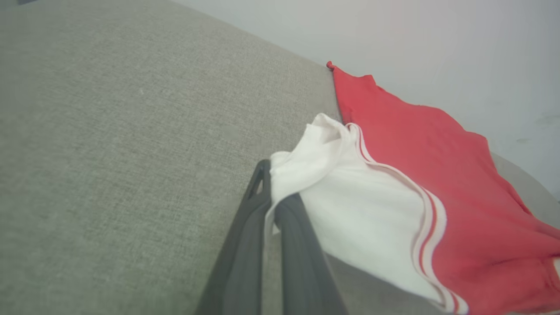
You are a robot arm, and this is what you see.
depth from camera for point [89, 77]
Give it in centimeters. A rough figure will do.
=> 18 cm
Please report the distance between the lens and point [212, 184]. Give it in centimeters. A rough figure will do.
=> 15 cm
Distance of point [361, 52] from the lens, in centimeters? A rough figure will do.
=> 53 cm
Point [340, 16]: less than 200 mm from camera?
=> No
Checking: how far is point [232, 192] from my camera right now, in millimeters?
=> 155 mm
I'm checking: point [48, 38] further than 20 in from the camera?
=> No
